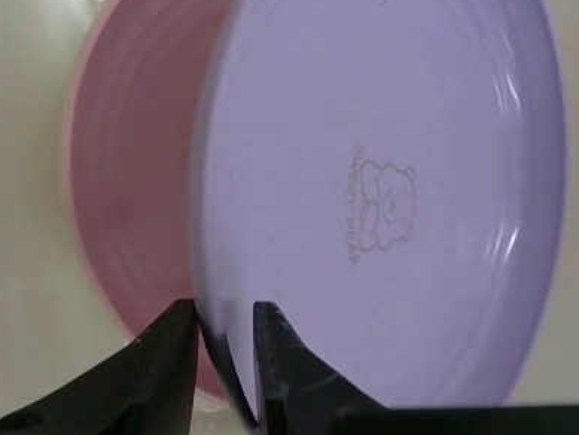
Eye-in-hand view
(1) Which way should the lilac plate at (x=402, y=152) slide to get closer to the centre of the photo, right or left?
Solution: left
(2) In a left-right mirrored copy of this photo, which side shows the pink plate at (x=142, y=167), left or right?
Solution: right
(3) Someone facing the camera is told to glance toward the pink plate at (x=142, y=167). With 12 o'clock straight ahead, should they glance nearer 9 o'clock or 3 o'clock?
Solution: 3 o'clock
